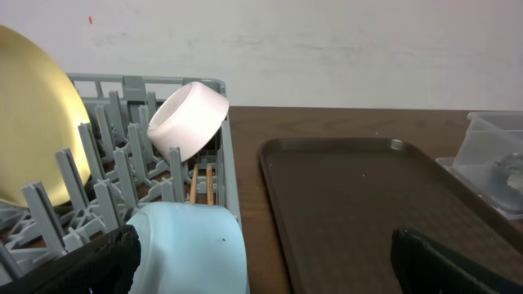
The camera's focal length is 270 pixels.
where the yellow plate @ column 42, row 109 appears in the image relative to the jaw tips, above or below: above
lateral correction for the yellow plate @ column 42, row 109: left
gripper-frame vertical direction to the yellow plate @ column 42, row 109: down
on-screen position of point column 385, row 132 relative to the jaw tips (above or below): above
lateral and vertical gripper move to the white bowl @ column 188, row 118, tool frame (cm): 8.9 to the left and 3.5 down
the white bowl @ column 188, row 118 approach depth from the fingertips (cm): 22.4
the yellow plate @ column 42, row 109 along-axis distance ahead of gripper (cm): 21.9
